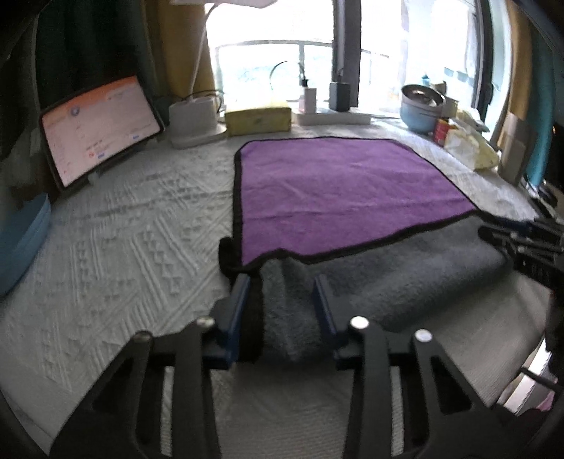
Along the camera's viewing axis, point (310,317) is 114 millimetres out.
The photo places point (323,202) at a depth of 200 millimetres.
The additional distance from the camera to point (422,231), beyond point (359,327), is 93 millimetres.
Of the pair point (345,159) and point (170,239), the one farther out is point (345,159).
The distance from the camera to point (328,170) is 249 millimetres.
